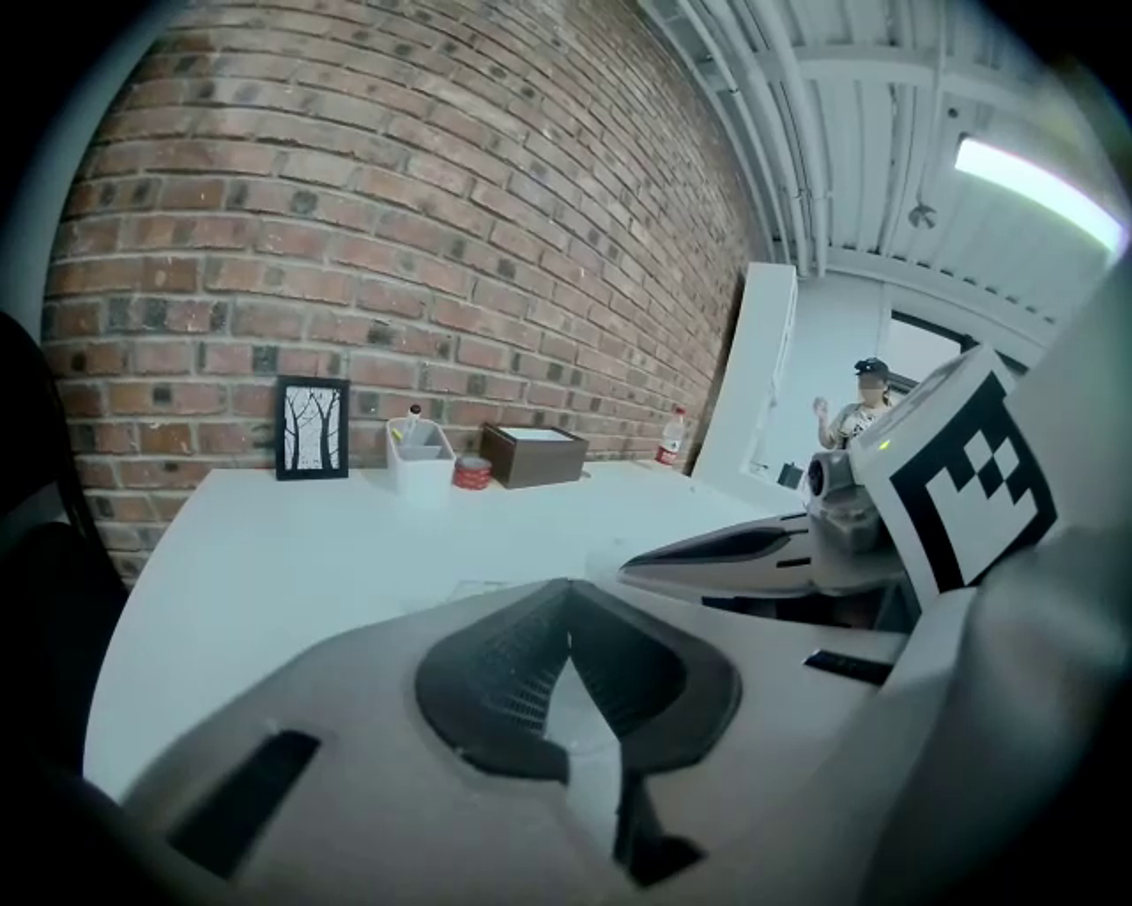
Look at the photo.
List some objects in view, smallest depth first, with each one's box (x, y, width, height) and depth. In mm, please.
1. white pen holder: [386, 418, 69, 90]; 356 mm
2. red tin can: [453, 455, 39, 35]; 439 mm
3. brown box: [479, 423, 110, 65]; 471 mm
4. plastic bottle: [654, 407, 32, 58]; 841 mm

